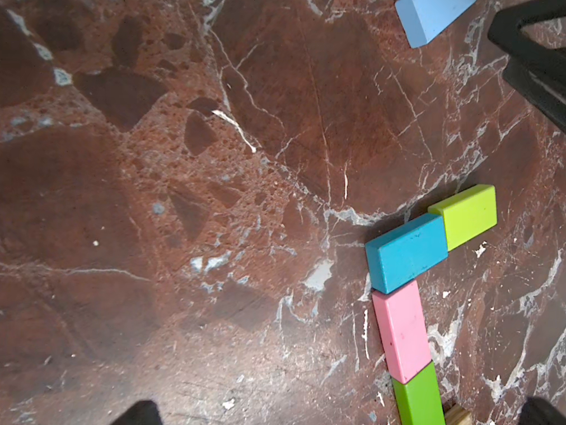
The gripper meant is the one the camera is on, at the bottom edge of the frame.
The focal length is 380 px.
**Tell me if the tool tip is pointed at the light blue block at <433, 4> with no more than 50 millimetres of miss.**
no

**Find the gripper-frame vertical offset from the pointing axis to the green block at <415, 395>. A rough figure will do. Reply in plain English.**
The up/down offset of the green block at <415, 395> from the tool axis, in the gripper's frame, is 137 millimetres down.

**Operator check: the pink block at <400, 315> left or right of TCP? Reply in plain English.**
I'm going with right.

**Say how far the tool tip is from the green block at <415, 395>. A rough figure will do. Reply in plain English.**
approx 185 millimetres

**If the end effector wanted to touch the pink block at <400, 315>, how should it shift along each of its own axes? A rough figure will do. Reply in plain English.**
The TCP reaches the pink block at <400, 315> after a tool-frame translation of 39 millimetres right, 81 millimetres down and 125 millimetres forward.

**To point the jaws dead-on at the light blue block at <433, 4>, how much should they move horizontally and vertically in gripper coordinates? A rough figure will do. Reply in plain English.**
Move the gripper 59 millimetres right and 86 millimetres up.

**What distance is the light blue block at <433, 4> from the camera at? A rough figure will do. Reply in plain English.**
Approximately 237 millimetres.

